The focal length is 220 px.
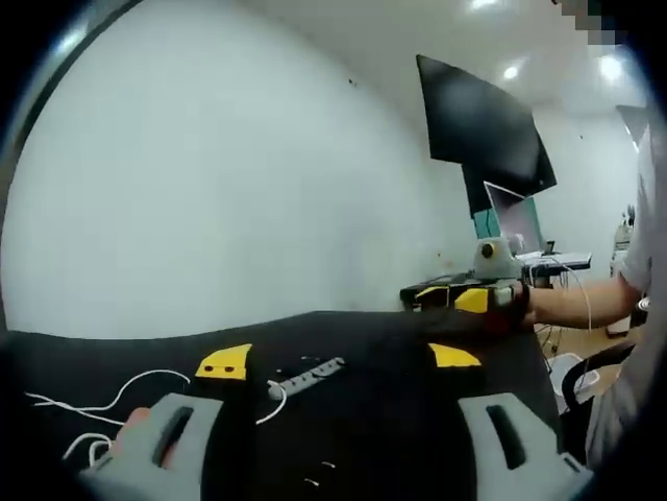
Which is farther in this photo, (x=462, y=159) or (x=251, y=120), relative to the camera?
(x=251, y=120)

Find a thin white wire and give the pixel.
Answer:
(94, 407)

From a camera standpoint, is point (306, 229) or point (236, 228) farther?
point (306, 229)

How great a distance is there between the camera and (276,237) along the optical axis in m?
0.74

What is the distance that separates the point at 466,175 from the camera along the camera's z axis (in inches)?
42.73

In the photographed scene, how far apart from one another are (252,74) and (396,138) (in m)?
1.31

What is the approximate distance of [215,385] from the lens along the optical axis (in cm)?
6.0

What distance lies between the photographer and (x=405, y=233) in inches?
57.27

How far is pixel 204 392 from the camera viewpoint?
0.180 feet

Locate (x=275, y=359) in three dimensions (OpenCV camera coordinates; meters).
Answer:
(-0.105, 0.180, 0.327)

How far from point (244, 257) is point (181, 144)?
419 mm

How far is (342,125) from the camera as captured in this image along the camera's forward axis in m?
1.11

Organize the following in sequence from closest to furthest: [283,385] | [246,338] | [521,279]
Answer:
[283,385]
[521,279]
[246,338]

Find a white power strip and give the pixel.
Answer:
(307, 376)

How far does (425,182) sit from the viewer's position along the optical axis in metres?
1.97

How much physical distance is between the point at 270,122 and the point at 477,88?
80.6 cm

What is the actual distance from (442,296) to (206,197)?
2.109 ft

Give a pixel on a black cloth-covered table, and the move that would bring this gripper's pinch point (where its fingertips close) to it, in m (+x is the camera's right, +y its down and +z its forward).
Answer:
(396,418), offset (0.055, 0.098, 0.026)

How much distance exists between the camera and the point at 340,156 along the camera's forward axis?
105.7 cm

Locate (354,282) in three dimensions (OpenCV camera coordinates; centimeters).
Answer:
(7.6, 14.1, 100.5)
